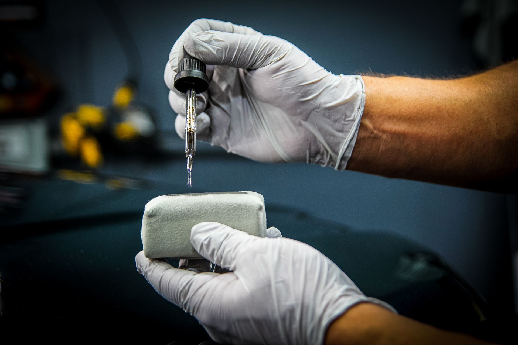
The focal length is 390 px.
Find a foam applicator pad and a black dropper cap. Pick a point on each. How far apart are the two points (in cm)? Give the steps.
Foam applicator pad: at (193, 212), depth: about 24.5 cm
Black dropper cap: at (191, 76), depth: about 26.2 cm
Offset in the image plane: about 9.0 cm
Depth offset = 26.2 - 24.5 = 1.7 cm
Total distance = sqrt(offset in the image plane^2 + depth offset^2) = sqrt(9.0^2 + 1.7^2) = 9.2 cm
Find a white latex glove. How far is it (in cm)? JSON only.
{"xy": [266, 96], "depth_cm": 33.8}
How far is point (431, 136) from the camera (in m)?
0.34
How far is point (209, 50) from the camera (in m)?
0.29
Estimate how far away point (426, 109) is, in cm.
34.8
